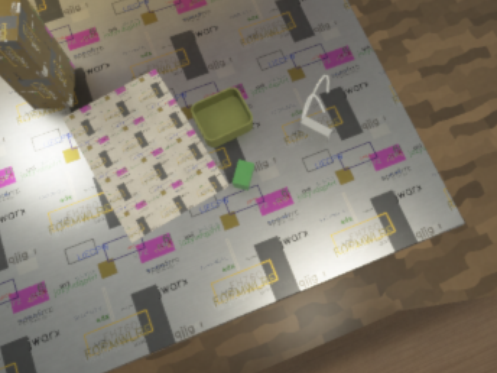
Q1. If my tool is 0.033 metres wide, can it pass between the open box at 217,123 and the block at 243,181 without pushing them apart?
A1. yes

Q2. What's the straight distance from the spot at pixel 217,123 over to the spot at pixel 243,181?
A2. 0.142 metres

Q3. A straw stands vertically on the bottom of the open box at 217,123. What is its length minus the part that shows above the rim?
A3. 0.030 metres

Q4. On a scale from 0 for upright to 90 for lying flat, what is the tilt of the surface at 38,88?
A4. 0 degrees

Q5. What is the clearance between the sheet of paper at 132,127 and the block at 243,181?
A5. 0.009 metres

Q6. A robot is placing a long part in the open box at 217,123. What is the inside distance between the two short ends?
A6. 0.095 metres

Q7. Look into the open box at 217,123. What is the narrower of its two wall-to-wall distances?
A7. 0.080 metres

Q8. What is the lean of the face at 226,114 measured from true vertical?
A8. 90 degrees

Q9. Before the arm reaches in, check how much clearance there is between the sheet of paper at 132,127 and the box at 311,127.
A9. 0.178 metres

